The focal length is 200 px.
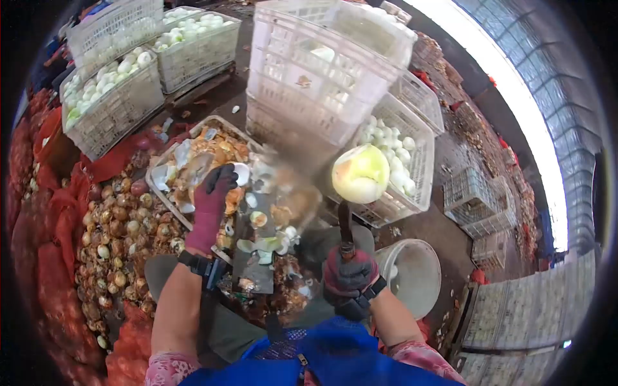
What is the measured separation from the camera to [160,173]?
0.497 metres

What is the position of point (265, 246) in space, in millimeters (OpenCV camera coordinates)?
(-105, 130, 500)

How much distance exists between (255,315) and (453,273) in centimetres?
129.3

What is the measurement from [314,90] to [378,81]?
0.514 feet

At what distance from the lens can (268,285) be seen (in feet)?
1.571

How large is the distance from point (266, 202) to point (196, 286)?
32.8cm

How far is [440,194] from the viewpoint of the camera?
124.4 centimetres

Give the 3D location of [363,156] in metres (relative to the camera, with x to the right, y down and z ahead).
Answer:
(0.068, -0.048, 0.224)

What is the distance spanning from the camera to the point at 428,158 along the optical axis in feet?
2.387

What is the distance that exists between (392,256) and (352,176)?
0.474m

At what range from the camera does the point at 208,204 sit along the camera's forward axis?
1.033ft

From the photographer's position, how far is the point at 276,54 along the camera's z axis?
36.3cm

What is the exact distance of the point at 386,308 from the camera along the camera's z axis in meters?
0.313

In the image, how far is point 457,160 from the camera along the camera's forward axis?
1.505 m

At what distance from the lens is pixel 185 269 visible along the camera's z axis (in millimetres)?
274

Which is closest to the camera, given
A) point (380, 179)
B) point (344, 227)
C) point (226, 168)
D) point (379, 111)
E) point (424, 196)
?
point (380, 179)

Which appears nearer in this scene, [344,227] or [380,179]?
[380,179]

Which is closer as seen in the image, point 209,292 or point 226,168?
point 226,168

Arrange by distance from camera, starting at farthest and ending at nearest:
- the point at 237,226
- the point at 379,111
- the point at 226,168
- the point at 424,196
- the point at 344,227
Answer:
the point at 379,111
the point at 424,196
the point at 237,226
the point at 226,168
the point at 344,227

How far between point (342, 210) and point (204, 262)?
10.08 inches

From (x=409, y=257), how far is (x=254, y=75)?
0.917m

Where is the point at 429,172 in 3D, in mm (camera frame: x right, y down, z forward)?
(490, -97, 673)

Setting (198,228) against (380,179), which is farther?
(198,228)
